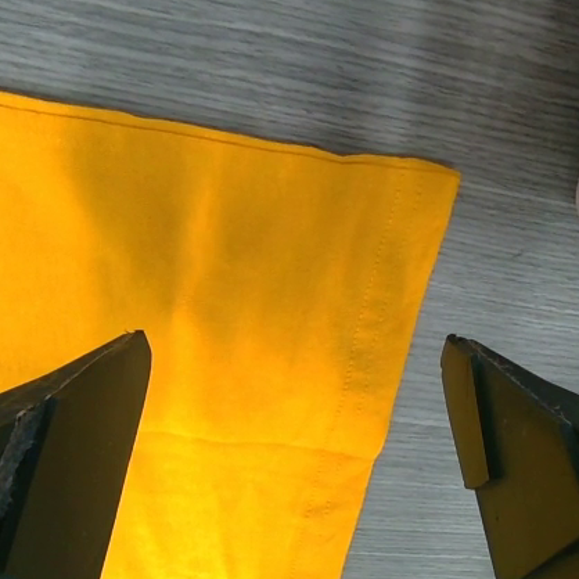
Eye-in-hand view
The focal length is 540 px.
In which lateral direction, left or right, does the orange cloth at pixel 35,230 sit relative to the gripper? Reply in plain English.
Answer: Aligning the TCP with the orange cloth at pixel 35,230 requires a shift to the left.
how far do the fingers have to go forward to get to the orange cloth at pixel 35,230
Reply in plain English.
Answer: Measured along the approach axis, the fingertips are short of the orange cloth at pixel 35,230 by 3.7 cm.
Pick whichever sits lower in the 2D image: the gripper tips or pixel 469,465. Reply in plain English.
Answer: In the 2D image, pixel 469,465 appears lower than the gripper tips.
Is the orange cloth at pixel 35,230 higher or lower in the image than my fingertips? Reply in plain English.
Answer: The orange cloth at pixel 35,230 is higher in the image.
